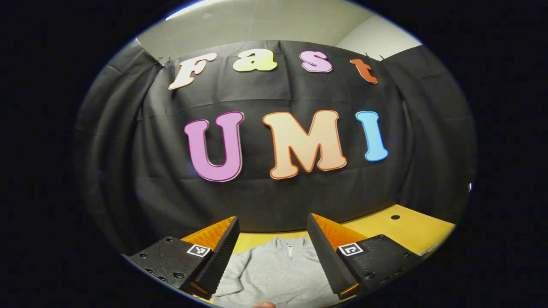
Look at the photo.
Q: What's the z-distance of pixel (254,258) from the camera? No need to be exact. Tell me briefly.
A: Roughly 14 inches.
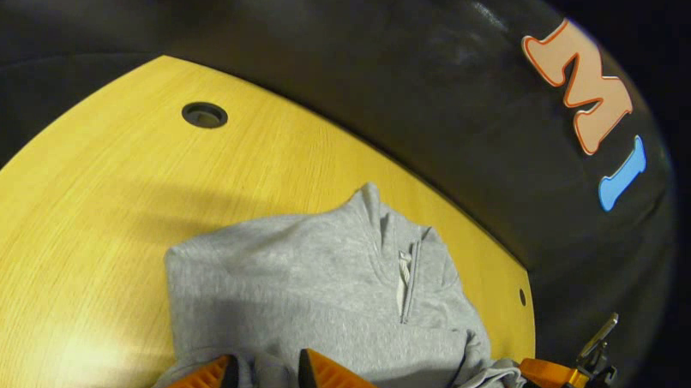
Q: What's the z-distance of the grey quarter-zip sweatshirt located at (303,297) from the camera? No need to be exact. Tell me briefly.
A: Roughly 8 inches.
